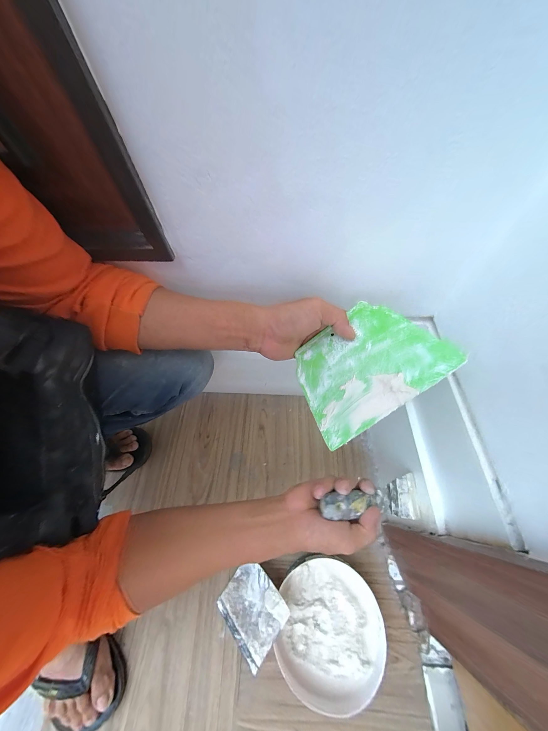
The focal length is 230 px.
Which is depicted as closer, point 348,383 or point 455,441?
point 348,383

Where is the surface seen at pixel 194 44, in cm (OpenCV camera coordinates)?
(-5.2, -21.0, 15.1)

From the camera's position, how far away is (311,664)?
1.201 ft

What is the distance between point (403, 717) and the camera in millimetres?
348

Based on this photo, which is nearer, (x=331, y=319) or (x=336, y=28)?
(x=336, y=28)

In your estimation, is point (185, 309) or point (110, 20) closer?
point (110, 20)

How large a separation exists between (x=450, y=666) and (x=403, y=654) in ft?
0.23

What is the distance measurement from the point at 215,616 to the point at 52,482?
40.1cm

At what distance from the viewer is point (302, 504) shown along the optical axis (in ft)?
0.94

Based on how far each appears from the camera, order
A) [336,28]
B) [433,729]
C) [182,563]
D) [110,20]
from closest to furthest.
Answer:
[336,28]
[110,20]
[182,563]
[433,729]

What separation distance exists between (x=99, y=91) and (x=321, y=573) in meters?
0.67

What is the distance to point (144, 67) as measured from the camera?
15.9cm

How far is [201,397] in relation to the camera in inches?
24.45

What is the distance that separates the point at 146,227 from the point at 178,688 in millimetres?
687

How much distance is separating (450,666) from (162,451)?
0.64 metres

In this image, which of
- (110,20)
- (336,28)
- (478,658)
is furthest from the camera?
(478,658)

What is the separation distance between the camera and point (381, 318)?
0.28 metres

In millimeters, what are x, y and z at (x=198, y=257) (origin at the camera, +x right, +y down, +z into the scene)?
(-93, -133, 283)

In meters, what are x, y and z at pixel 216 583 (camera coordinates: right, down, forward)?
(-0.111, 0.419, 0.442)

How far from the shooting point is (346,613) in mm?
393

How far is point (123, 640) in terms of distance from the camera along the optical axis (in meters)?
0.40

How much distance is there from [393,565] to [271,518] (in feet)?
1.13

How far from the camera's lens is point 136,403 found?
0.32 meters
